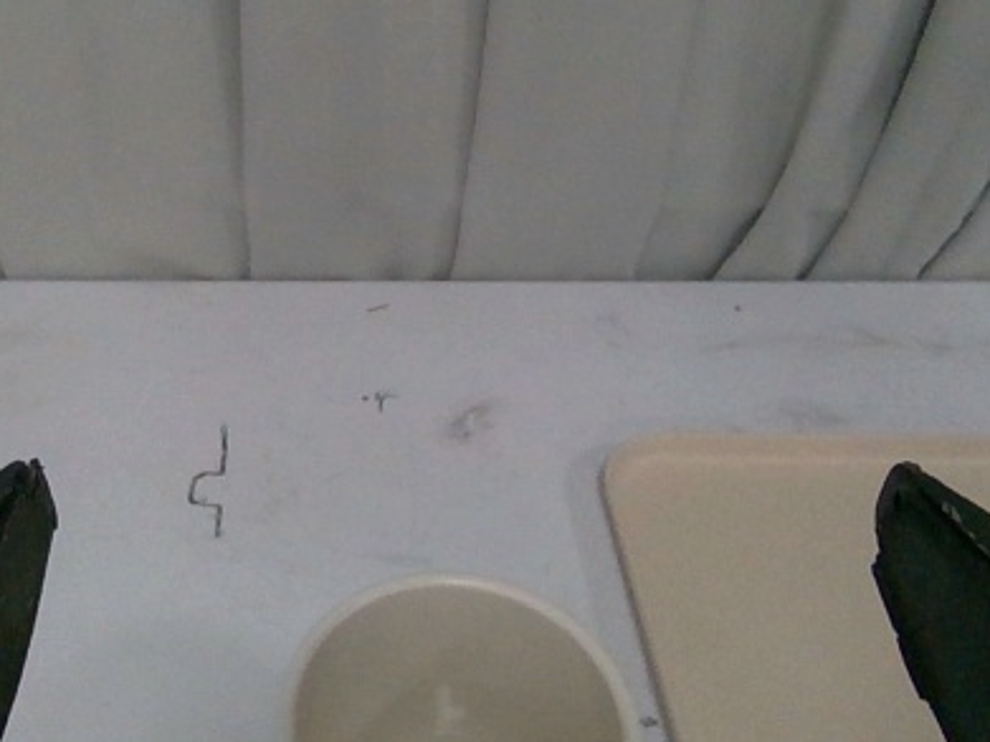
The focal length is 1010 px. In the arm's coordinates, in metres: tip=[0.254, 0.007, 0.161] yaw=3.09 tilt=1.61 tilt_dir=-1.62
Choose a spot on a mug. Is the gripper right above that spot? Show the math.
Mug: at (459, 723)
Going straight down, the gripper lands: below the image
Gap right in the image ≈ 0.036 m
Gap up in the image ≈ 0.145 m
Image right, in the arm's axes = (cos(yaw), sin(yaw)) = (cos(3.09), sin(3.09)) = (-0.999, 0.052)
Image up, in the arm's axes = (-sin(yaw), cos(yaw)) = (-0.052, -0.999)
Move = gap right · image right + gap up · image up = 0.036 · (-0.999, 0.052) + 0.145 · (-0.052, -0.999) = (-0.044, -0.143) m
Target = tip + move = (0.254, 0.007) + (-0.044, -0.143) = (0.210, -0.136) m
Length of the move = √((-0.044)² + (-0.143)²) = 0.150 m
Lined up (within 0.02 m)? 0.150 ≥ 0.02, so no
